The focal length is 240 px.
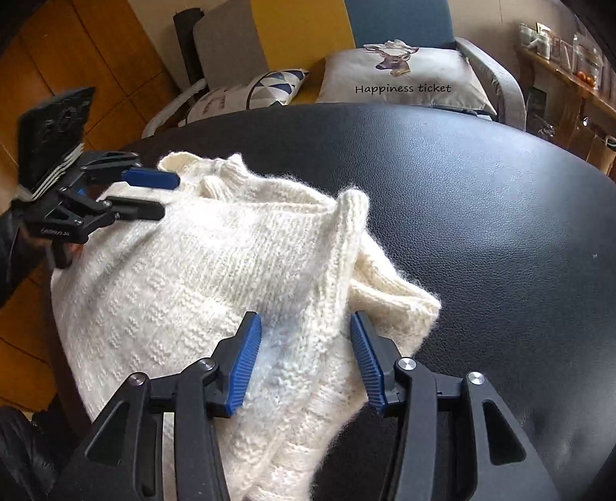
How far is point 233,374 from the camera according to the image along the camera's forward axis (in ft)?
0.23

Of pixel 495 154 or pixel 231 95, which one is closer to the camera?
pixel 495 154

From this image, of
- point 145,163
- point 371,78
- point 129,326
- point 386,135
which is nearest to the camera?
point 129,326

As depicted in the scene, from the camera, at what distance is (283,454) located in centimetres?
7.4

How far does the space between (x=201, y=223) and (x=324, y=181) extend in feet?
0.35

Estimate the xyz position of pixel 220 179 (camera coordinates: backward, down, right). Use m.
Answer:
(-0.220, -0.070, -0.086)

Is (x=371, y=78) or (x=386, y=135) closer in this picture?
(x=386, y=135)

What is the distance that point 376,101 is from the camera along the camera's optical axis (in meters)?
0.57

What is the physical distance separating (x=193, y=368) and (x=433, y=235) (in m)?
0.15

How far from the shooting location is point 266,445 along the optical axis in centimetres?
7.3

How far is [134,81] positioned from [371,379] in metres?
1.79

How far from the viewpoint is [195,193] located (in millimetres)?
213

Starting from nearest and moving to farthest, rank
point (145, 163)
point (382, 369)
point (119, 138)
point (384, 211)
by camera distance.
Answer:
point (382, 369) → point (384, 211) → point (145, 163) → point (119, 138)

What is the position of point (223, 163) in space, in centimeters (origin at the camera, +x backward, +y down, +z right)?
(-23.8, -9.3, -9.0)

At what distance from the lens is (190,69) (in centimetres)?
91.8

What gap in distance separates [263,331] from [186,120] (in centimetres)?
100.8

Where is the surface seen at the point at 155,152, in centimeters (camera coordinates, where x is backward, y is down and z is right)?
(-42.0, -21.4, -32.8)

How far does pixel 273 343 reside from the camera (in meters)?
0.10

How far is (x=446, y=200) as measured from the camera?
158mm

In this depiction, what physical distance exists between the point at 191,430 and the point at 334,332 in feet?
0.23

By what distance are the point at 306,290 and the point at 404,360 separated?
0.06 metres

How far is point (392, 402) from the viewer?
0.06 meters

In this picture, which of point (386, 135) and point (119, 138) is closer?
point (386, 135)
